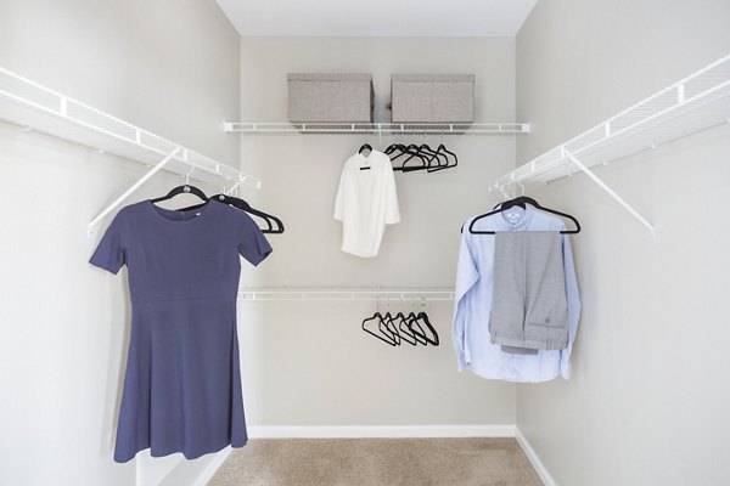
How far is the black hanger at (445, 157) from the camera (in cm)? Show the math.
Opposite edges: (428, 166), (457, 166)
Actual size ≈ 18.3 cm
Apparent size = 457 - 428 = 29 px
Focal length ≈ 410 px
Distance from the camera = focal length * actual size / apparent size = 410 * 18.3 / 29 = 258.7 cm
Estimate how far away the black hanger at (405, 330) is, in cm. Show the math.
Opposite edges: (411, 312), (413, 346)
Actual size ≈ 22.4 cm
Apparent size = sqrt((413 - 411)^2 + (346 - 312)^2) = 34 px
Distance from the camera = focal length * actual size / apparent size = 410 * 22.4 / 34 = 270.1 cm
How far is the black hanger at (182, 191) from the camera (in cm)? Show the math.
Opposite edges: (149, 200), (208, 198)
Actual size ≈ 23.1 cm
Apparent size = sqrt((208 - 149)^2 + (200 - 198)^2) = 59 px
Distance from the camera = focal length * actual size / apparent size = 410 * 23.1 / 59 = 160.5 cm
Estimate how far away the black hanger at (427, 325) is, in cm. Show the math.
Opposite edges: (418, 313), (437, 346)
Actual size ≈ 24.6 cm
Apparent size = sqrt((437 - 418)^2 + (346 - 313)^2) = 38 px
Distance from the camera = focal length * actual size / apparent size = 410 * 24.6 / 38 = 265.4 cm
